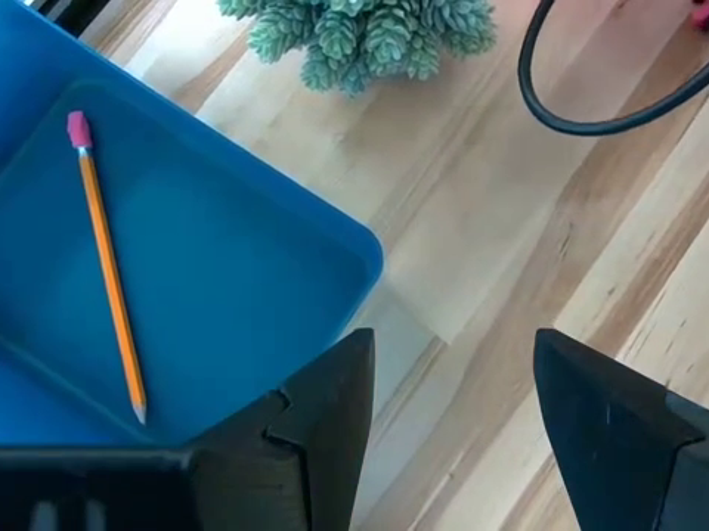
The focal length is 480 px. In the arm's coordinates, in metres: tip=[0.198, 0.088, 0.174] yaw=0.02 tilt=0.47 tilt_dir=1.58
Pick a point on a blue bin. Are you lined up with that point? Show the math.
Blue bin: pixel (167, 251)
Where the gripper would land: (435, 338)
Error right in the picture ~ -0.168 m
Error up in the picture ~ 0.053 m
Picture right, in the arm's axes = (cos(yaw), sin(yaw)) = (cos(0.02), sin(0.02)) = (1.000, 0.020)
Picture up, in the arm's axes = (-sin(yaw), cos(yaw)) = (-0.020, 1.000)
Move = error right * picture right + error up * picture up = -0.168 * (1.000, 0.020) + 0.053 * (-0.020, 1.000) = (-0.169, 0.050) m
Goal = tip + move = (0.198, 0.088) + (-0.169, 0.050) = (0.029, 0.138) m
Length of the move = sqrt((-0.169)**2 + 0.050**2) = 0.176 m
Lined up (within 0.02 m)? 0.176 >= 0.02, so no
